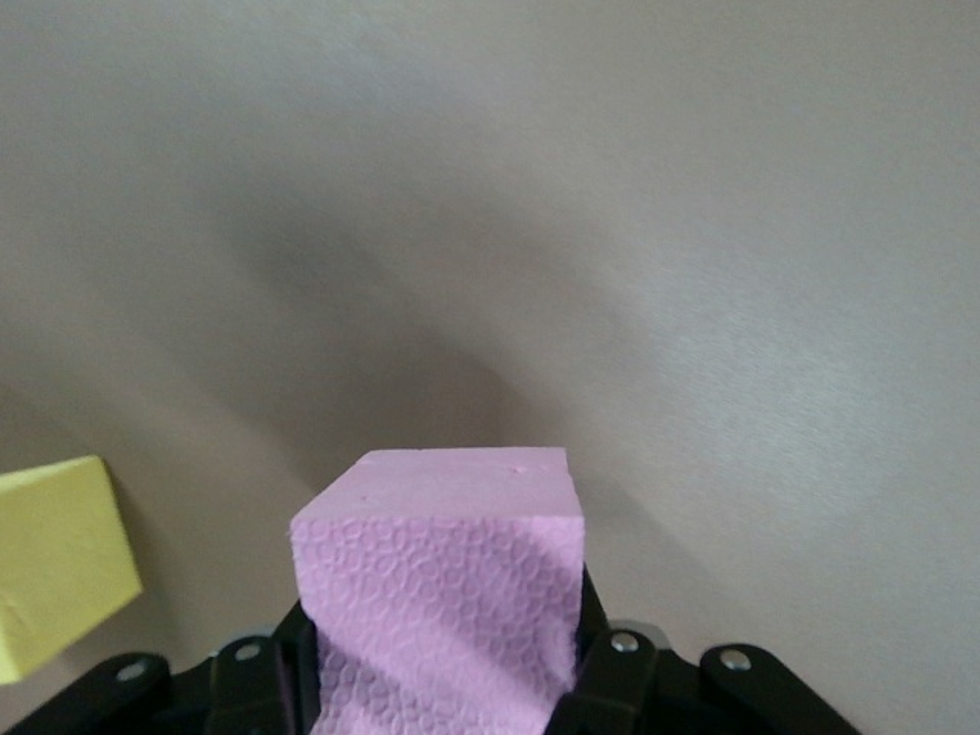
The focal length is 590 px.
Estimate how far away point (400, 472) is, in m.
0.151
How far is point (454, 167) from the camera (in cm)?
21.2
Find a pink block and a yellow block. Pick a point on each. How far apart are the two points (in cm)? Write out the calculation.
Pink block: pixel (440, 558), depth ≈ 11.6 cm
Yellow block: pixel (66, 558), depth ≈ 22.6 cm
Gap in the image plane ≈ 15.8 cm
Depth gap = 22.6 - 11.6 = 11.0 cm
Distance = √(gap in the image plane² + depth gap²) = √(15.8² + 11.0²) = 19.3 cm
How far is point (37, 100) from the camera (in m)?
0.227
